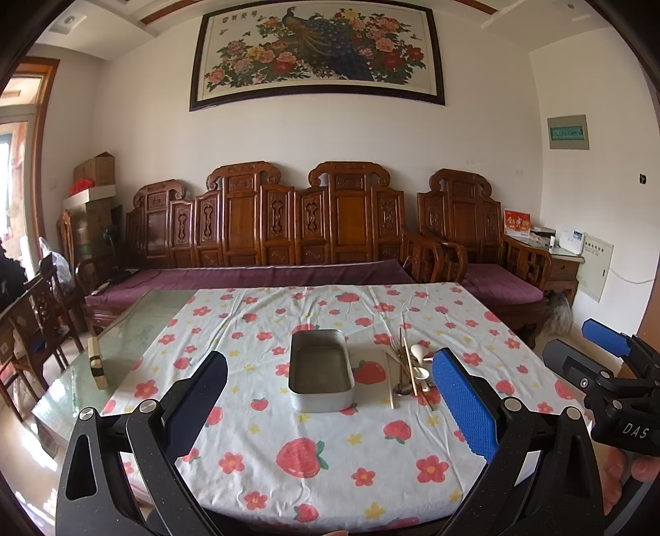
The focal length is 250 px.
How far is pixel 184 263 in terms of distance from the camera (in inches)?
62.18

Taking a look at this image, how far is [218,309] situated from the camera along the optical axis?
2.639ft

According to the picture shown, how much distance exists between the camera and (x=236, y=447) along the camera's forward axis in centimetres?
34.2

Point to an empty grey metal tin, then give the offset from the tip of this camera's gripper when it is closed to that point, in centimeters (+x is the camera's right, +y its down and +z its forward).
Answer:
(321, 373), offset (-1.8, 17.0, 40.1)

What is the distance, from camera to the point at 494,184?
1.541 m

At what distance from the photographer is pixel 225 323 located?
2.370 feet

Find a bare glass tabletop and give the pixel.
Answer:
(124, 338)

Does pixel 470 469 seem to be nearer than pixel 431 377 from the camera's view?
Yes

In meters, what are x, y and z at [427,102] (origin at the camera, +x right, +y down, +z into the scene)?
(0.676, -1.237, 1.344)

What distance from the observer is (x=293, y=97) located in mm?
1348

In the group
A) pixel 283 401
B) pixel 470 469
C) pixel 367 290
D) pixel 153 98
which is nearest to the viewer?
pixel 470 469

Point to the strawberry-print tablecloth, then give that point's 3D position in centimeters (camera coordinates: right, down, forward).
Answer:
[330,450], at (0.2, 27.9, 35.1)

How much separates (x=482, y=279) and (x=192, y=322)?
55.36 inches

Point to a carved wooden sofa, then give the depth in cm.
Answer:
[289, 231], 156.7 cm

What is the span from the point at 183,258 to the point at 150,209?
0.503 m

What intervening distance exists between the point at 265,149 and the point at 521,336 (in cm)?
200.0

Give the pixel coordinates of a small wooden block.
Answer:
[96,363]

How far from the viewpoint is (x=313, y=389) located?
1.591 feet

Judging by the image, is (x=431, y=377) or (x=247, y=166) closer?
(x=431, y=377)

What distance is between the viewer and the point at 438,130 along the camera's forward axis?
142.5 cm

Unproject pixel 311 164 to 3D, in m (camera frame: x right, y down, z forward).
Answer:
(-0.120, -0.756, 1.524)

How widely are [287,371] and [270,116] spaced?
1.578 m
